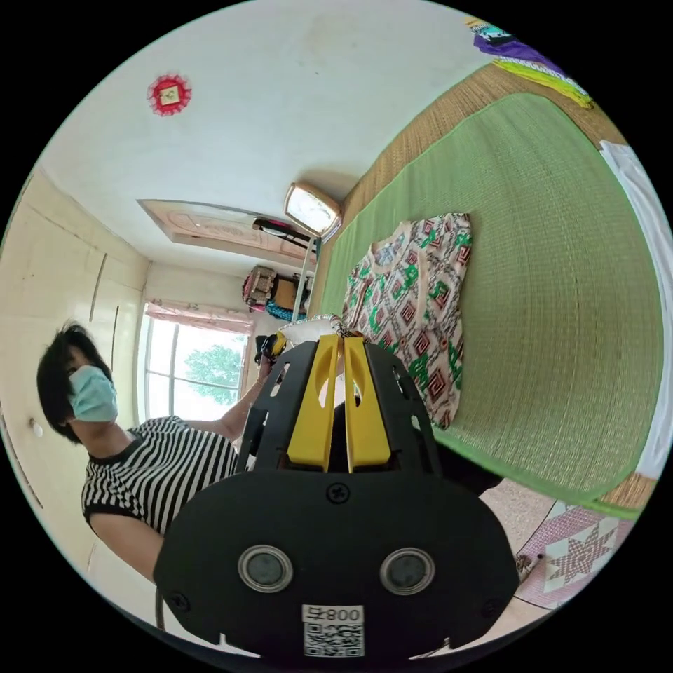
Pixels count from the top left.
Q: Quick check: how far is point column 245, row 274 from point column 294, row 185? (Unit: centimeters) A rough figure will do. Spell it out.
A: Two hundred sixty-four centimetres.
Q: If I'm looking through this camera, how far away is point column 245, row 274? (Unit: centimeters) A rough figure will do. Spell it out.
A: Three hundred twenty-two centimetres.
Q: Now determine: point column 418, row 210 or point column 245, row 329, which is farther from the camera?
A: Point column 245, row 329.
Q: Let me know how far beyond point column 512, row 280 point column 176, row 315 sits along the viewing direction. (Unit: centimeters) A rough figure will do. Spell it out.
A: Two hundred eighty-five centimetres.
Q: I want to know how far point column 294, row 185 is from the camera. (Unit: centimeters) A rough figure will do. Spell it out.
A: One hundred one centimetres.
Q: Point column 207, row 220 is how far from the camera? (Unit: centimeters) A rough figure will do. Spell it out.
A: One hundred sixty-one centimetres.
Q: what is distance between point column 418, row 210 and point column 245, row 329
(Unit: centimeters) A rough figure will do. Spell it out.
A: Three hundred sixty-one centimetres.
